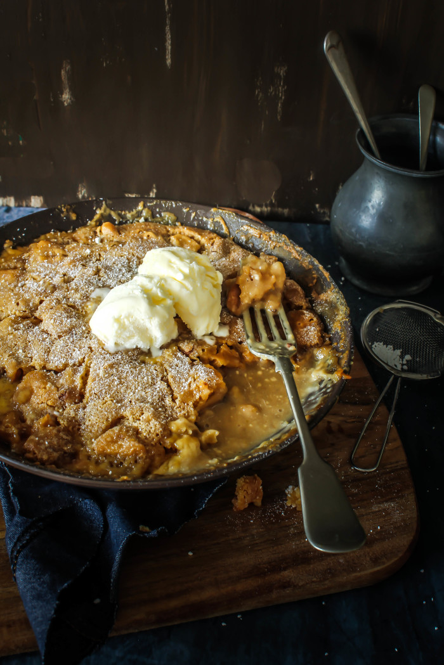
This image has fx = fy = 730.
Between the scoop of ice cream at (x=188, y=286) and the fork, the more distant from the lens is the scoop of ice cream.
Taking its longest dimension, the scoop of ice cream at (x=188, y=286) measures about 2.8in.
The nearer to the camera, of the spoon in jug at (x=347, y=83) and the crumb on board at (x=247, y=492), is the crumb on board.
